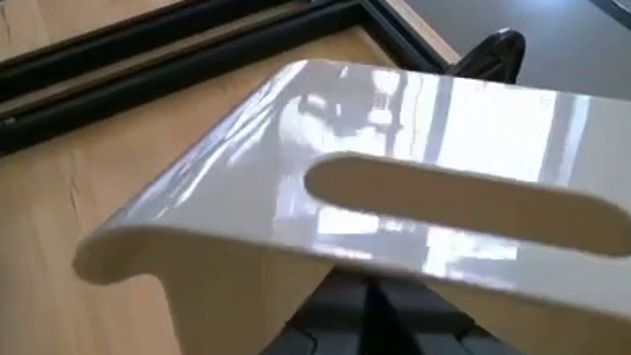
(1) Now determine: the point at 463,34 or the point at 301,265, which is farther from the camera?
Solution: The point at 463,34.
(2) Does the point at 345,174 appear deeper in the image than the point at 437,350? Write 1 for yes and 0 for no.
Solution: 1
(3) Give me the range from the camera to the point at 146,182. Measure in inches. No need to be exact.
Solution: Around 13 inches.
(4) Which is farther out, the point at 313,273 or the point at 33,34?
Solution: The point at 33,34.
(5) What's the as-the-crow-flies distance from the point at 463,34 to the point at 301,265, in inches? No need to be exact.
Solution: Around 71 inches.
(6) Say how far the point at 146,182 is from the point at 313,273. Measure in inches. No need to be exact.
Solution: Around 10 inches.
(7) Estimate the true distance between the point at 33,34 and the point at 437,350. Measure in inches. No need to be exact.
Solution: Around 18 inches.
